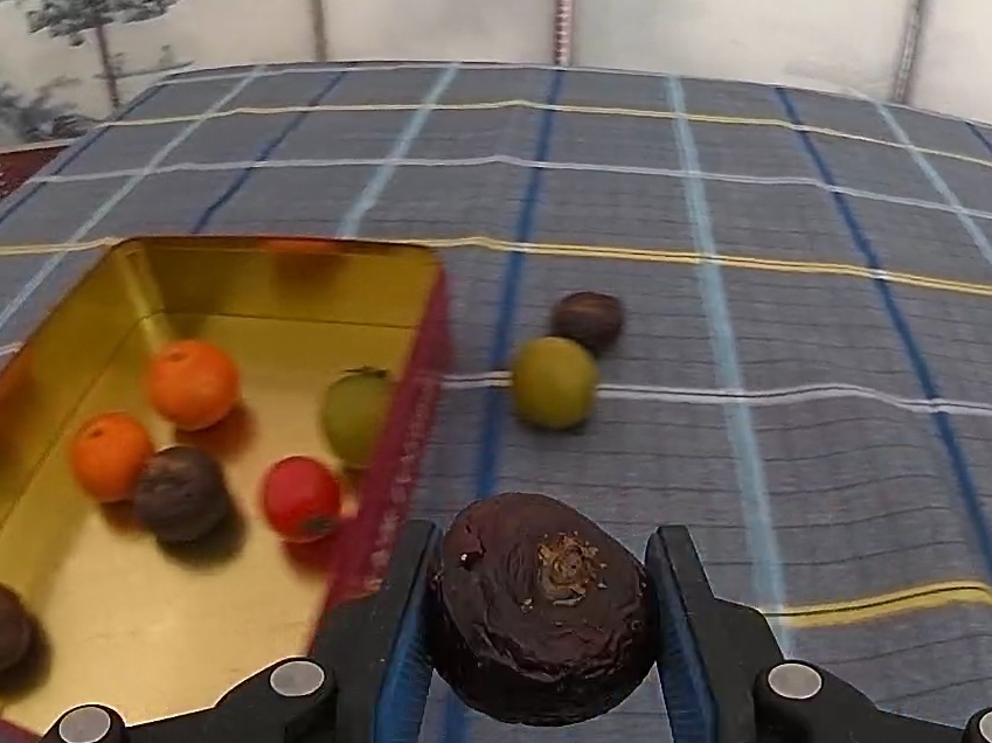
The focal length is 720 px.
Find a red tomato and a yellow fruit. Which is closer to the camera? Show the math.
Red tomato: pixel (302, 500), depth ≈ 23.3 cm
Yellow fruit: pixel (554, 373), depth ≈ 27.7 cm
Compare the depths: 23.3 < 27.7
Answer: red tomato
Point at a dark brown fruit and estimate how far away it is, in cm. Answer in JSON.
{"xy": [541, 611], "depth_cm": 9.6}
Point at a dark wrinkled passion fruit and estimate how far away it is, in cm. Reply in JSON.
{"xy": [581, 316], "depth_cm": 32.0}
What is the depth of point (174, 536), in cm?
23.5
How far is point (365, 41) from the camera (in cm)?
109.9
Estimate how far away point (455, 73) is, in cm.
63.2
